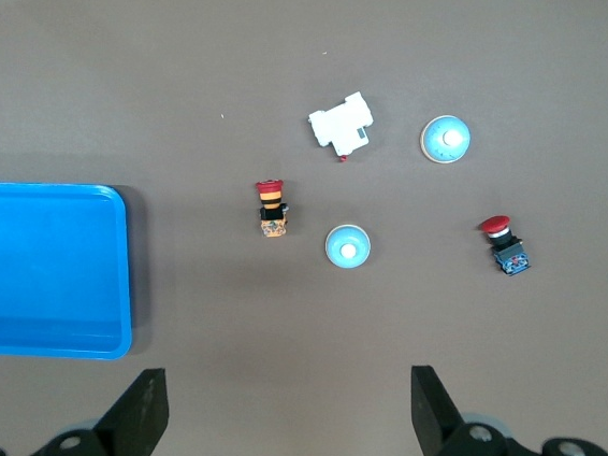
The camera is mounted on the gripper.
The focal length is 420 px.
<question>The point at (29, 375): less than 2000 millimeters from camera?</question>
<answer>Yep.</answer>
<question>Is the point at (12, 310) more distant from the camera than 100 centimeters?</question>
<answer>Nope.</answer>
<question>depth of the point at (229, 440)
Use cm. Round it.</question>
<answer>67 centimeters.</answer>
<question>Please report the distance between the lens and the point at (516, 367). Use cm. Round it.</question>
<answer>61 centimeters.</answer>
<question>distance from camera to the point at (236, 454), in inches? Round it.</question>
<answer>27 inches.</answer>
